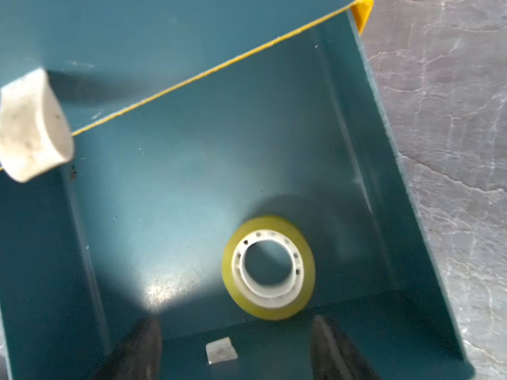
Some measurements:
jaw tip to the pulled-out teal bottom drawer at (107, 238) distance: 125 millimeters
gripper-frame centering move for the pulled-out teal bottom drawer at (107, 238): left by 81 millimeters, down by 35 millimeters
